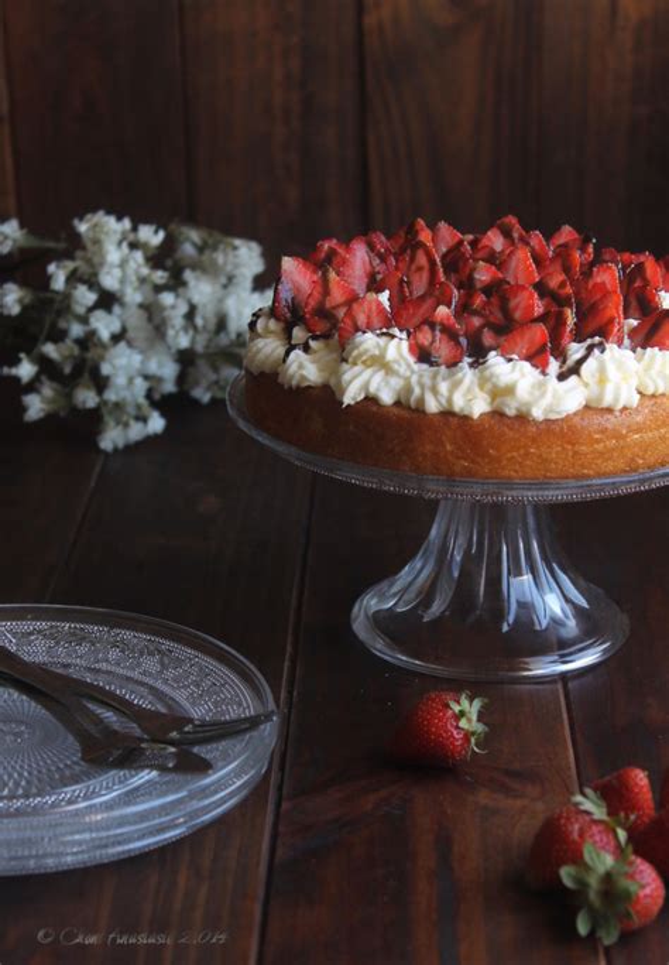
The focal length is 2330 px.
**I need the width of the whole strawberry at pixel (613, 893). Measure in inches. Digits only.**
1.4

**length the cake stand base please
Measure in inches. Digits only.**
5.5

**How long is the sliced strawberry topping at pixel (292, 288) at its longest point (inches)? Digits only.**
1.3

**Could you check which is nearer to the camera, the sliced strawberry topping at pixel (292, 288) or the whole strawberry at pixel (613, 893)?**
whole strawberry

